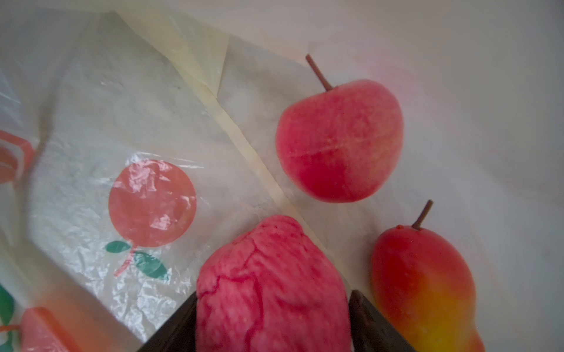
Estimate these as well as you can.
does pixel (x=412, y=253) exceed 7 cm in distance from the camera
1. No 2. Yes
2
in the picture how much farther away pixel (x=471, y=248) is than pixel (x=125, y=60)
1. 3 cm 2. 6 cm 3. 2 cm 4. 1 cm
2
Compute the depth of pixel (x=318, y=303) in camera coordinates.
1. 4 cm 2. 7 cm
2
